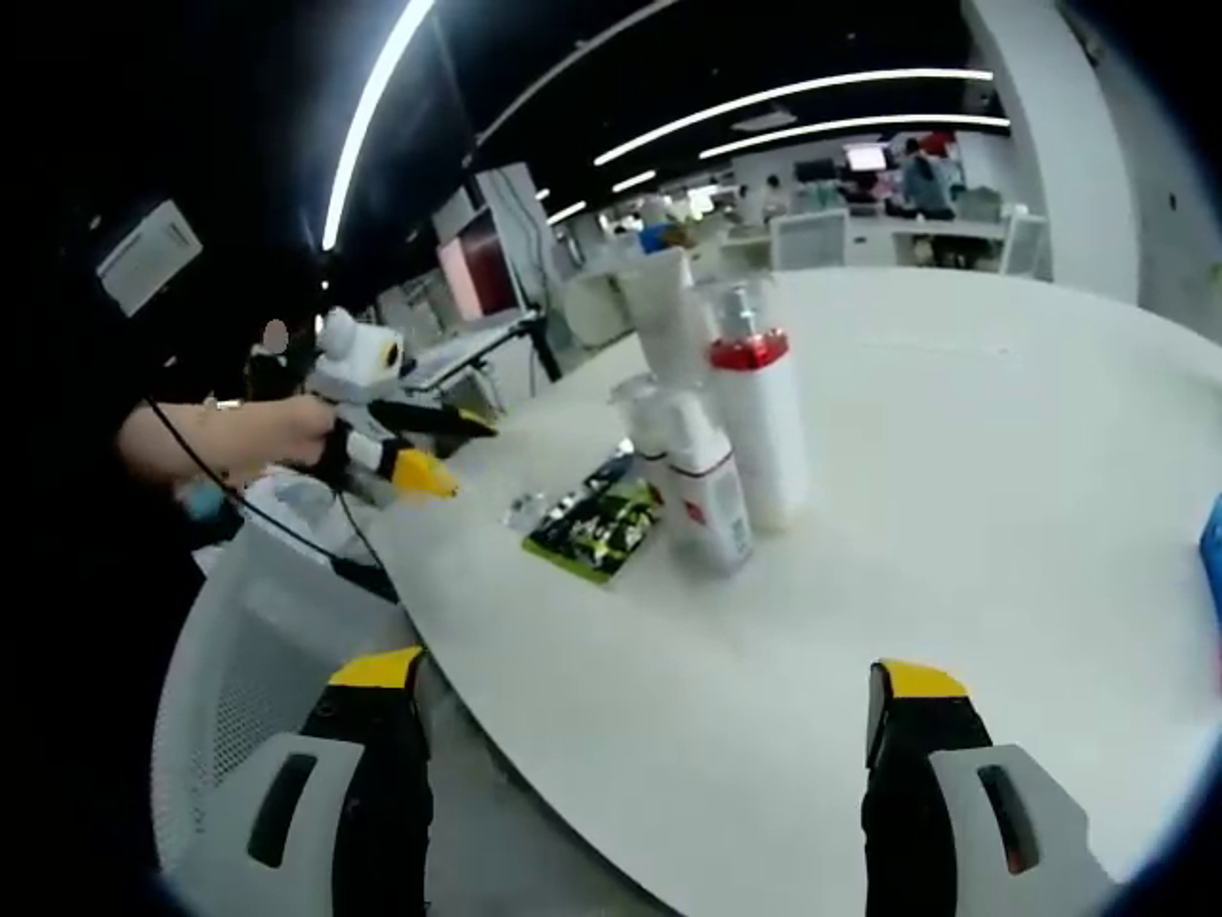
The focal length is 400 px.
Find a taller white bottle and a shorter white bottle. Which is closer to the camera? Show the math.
Taller white bottle: pixel (753, 381), depth ≈ 19.9 cm
Shorter white bottle: pixel (711, 524), depth ≈ 22.0 cm
Compare the depths: 19.9 < 22.0
Closer: taller white bottle
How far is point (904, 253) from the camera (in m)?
1.77
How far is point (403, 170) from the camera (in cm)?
55.4
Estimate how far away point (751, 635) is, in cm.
20.2
